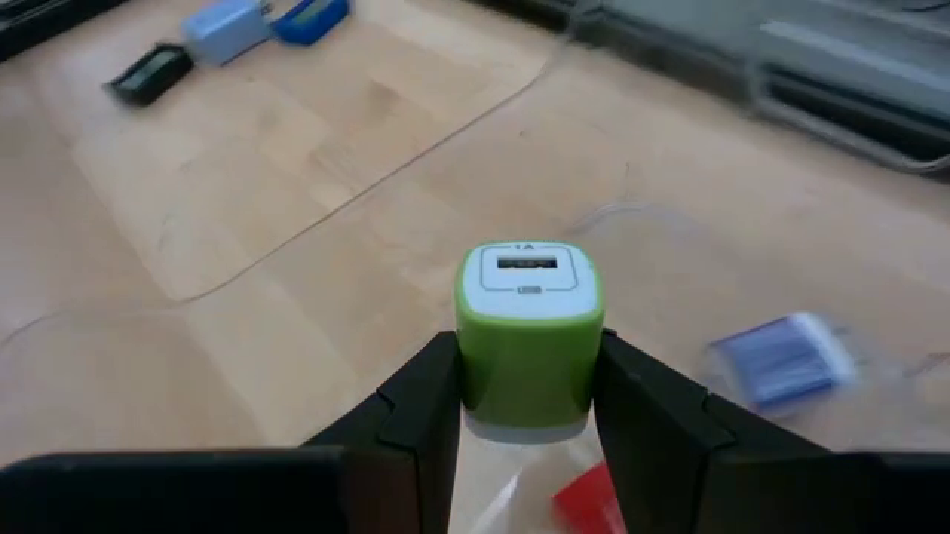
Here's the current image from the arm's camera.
the green block at column 529, row 334 span ... 4.2 cm
the green block at column 529, row 334 real width ... 2.7 cm
